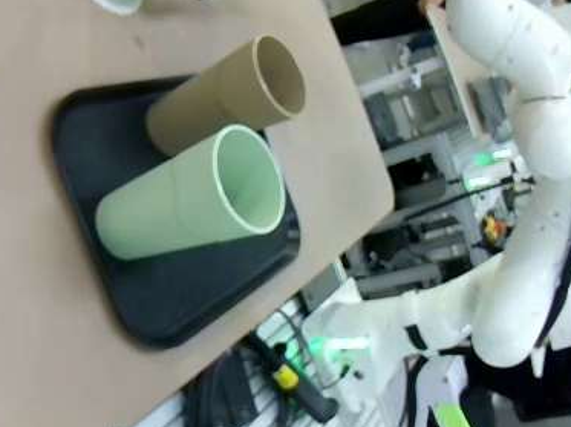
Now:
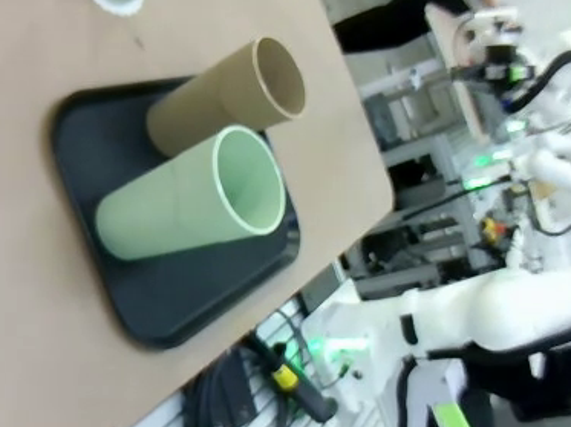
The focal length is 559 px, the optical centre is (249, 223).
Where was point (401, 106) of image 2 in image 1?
[402, 105]
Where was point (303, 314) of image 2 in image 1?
[304, 314]
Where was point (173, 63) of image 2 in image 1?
[173, 62]
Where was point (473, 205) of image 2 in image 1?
[474, 204]
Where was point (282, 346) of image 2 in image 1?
[282, 346]
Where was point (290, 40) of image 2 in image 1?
[290, 39]
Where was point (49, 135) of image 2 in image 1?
[49, 134]
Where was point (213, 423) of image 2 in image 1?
[213, 423]
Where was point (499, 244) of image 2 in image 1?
[501, 242]
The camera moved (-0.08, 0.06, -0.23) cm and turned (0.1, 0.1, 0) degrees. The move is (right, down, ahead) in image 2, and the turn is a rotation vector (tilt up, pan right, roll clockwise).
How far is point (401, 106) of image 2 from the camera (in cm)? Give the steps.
Match in image 1: (402, 105)
Lens distortion: too large to triangulate
Depth by eye: about 301.4 cm
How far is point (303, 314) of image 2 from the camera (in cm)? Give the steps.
Match in image 1: (304, 314)
Lens distortion: small
With the camera's turn undone = (304, 314) rotated by (-0.1, -0.1, 0) degrees = (303, 315)
Parallax in y = 315 - 314 = 1 px, too small to triangulate
Depth by eye: about 105.6 cm
